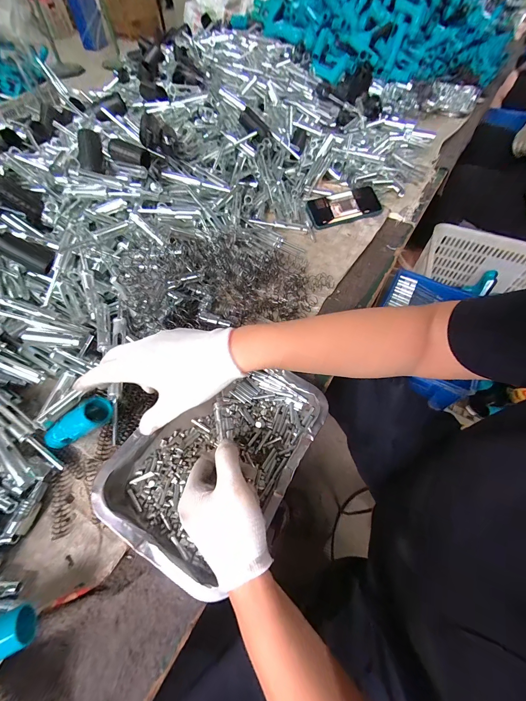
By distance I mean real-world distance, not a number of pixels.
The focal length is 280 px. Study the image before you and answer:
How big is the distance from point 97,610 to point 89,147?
623mm

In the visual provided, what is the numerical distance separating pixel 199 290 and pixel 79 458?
0.303 m

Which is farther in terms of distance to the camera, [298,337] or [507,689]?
[298,337]

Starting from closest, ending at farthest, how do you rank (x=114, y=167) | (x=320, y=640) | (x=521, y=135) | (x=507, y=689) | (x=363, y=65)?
(x=507, y=689) < (x=320, y=640) < (x=114, y=167) < (x=521, y=135) < (x=363, y=65)

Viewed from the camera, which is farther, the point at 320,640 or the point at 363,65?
the point at 363,65

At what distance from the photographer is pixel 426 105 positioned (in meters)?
0.946

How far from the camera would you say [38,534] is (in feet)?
1.022

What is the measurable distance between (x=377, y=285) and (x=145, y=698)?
0.605 metres

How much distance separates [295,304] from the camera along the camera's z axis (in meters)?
0.468

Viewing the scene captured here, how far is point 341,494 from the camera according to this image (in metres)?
0.832

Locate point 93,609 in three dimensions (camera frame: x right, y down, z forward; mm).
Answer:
(-167, 257, 272)

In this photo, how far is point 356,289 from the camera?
0.510m

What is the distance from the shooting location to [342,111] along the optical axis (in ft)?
2.660

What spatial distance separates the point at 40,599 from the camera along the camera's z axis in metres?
0.272

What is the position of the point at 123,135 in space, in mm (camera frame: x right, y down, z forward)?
(-277, -428, 558)

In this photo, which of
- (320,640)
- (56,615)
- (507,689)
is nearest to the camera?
(507,689)

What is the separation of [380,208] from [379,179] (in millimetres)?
98

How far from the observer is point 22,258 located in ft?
1.330

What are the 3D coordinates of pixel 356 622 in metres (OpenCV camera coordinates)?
(0.137, 0.400, 0.399)

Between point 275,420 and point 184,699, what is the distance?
333 mm

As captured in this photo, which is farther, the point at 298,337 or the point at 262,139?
the point at 262,139

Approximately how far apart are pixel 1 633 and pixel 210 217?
57.3cm

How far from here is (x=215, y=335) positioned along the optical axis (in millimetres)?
274
